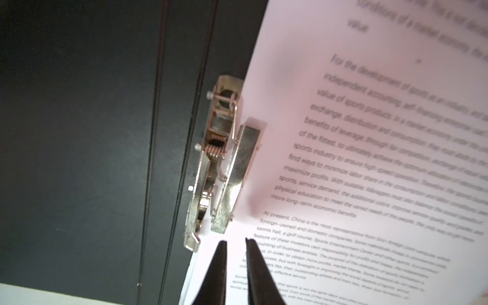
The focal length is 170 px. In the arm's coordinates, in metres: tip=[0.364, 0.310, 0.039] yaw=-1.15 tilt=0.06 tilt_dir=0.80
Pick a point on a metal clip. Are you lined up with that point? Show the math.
Metal clip: at (232, 169)
Going straight down, the gripper lands at: (233, 221)
Gap right in the image ≈ -0.001 m
Gap up in the image ≈ 0.037 m
Image right, in the arm's axes = (cos(yaw), sin(yaw)) = (cos(-1.15), sin(-1.15)) = (0.408, -0.913)
Image up, in the arm's axes = (-sin(yaw), cos(yaw)) = (0.913, 0.408)
Move = gap right * image right + gap up * image up = -0.001 * (0.408, -0.913) + 0.037 * (0.913, 0.408) = (0.033, 0.016) m
New position = tip + move = (0.364, 0.310) + (0.033, 0.016) = (0.397, 0.326) m
Distance to move = sqrt(0.033^2 + 0.016^2) = 0.037 m
Lined up (within 0.02 m)? 0.037 >= 0.02, so no
